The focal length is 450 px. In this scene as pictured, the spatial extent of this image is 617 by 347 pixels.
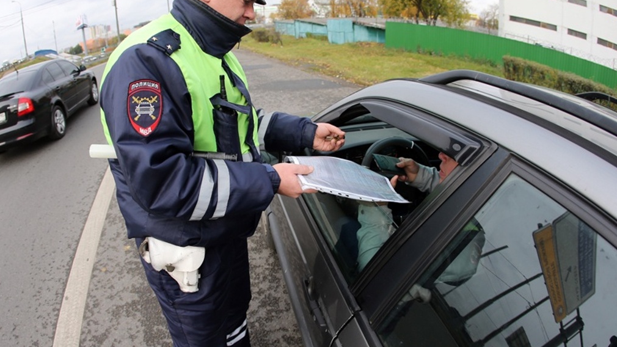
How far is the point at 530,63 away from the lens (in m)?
14.9

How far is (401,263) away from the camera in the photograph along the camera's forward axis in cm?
137

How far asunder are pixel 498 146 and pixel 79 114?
1055 centimetres

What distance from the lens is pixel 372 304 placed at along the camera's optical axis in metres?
1.44

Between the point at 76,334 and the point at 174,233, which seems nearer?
the point at 174,233

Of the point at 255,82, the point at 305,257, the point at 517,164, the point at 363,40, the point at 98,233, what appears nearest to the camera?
the point at 517,164

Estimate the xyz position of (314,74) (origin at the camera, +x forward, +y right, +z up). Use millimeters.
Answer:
(12928, 153, 2833)

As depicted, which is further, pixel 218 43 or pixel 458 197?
pixel 218 43

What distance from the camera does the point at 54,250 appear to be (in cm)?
398

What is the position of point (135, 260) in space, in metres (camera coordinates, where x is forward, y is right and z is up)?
(3.69, -1.45, -0.73)

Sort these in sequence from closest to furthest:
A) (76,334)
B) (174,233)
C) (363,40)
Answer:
(174,233), (76,334), (363,40)

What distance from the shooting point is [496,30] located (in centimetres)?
4757

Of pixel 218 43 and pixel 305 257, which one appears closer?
pixel 218 43

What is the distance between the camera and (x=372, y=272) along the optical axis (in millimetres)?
1498

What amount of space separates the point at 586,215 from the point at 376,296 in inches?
25.8

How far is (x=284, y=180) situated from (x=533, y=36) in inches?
1513

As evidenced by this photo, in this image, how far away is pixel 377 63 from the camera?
1586 cm

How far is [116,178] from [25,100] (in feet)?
23.5

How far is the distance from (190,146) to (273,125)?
2.69 ft

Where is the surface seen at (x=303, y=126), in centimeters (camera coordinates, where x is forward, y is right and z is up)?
(222, -3, 23)

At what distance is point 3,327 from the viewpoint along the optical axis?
9.93 ft

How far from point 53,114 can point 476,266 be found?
8492 millimetres

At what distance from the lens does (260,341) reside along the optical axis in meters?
2.69
